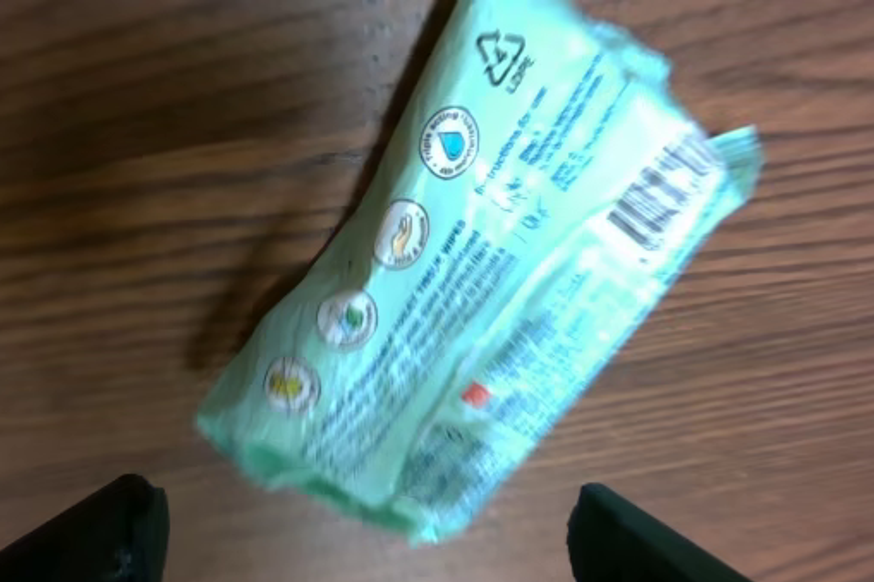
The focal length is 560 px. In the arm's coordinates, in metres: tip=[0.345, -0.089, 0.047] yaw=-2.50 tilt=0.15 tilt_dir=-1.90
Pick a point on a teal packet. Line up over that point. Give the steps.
Teal packet: pixel (555, 189)
Going straight down, the gripper lands at: (344, 423)
Offset right in the picture ≈ 0.042 m
Offset up in the picture ≈ 0.049 m
Picture right, in the arm's axes = (cos(yaw), sin(yaw)) = (cos(-2.50), sin(-2.50)) = (-0.801, -0.598)
Picture up, in the arm's axes = (-sin(yaw), cos(yaw)) = (0.598, -0.801)
Move = offset right × picture right + offset up × picture up = 0.042 × (-0.801, -0.598) + 0.049 × (0.598, -0.801) = (-0.004, -0.064) m
Target = tip + move = (0.345, -0.089) + (-0.004, -0.064) = (0.341, -0.153) m
Length of the move = √((-0.004)² + (-0.064)²) = 0.064 m
Already lined up (within 0.02 m)? 0.064 ≥ 0.02, so no
